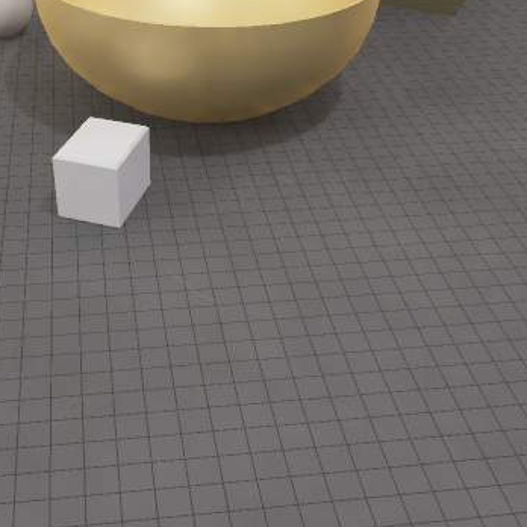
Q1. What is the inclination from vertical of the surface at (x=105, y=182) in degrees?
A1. 0°

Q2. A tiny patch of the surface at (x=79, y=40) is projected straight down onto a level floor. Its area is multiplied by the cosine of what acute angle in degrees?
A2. 82°

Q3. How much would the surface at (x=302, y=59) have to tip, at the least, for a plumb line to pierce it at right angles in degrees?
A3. 79°

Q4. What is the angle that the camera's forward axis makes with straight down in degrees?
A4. 53°

